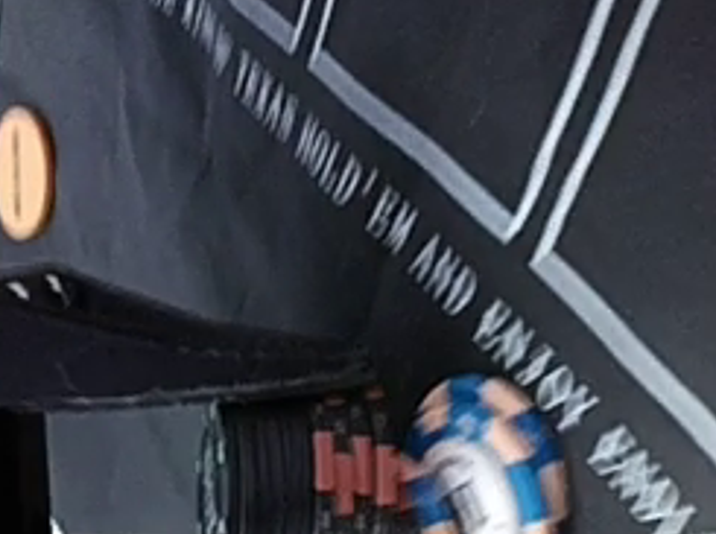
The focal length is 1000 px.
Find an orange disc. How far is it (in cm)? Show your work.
Location: (21, 144)
Endpoints: (23, 109), (23, 240)
Size in pixels = 240 - 109 = 131 px
Real size ≈ 5.2 cm
Depth = focal length * real size / size in pixels = 1000 * 5.2 / 131 = 39.7 cm
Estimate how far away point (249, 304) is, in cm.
24.4
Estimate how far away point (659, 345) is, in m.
0.143
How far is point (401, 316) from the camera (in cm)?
19.5
